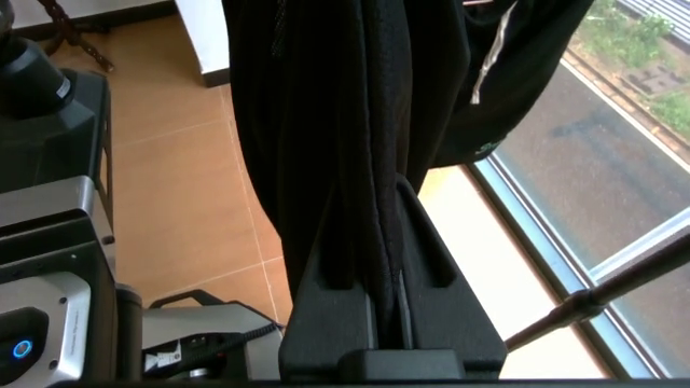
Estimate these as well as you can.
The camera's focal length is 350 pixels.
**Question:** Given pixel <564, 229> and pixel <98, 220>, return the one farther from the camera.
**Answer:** pixel <564, 229>

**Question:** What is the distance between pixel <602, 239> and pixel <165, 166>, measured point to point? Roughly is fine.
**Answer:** 1.7 m

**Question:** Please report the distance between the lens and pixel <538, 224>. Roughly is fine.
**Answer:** 1.3 m

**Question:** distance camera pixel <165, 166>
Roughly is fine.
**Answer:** 1.5 m

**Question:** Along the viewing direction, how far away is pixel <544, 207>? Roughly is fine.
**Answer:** 1.3 m

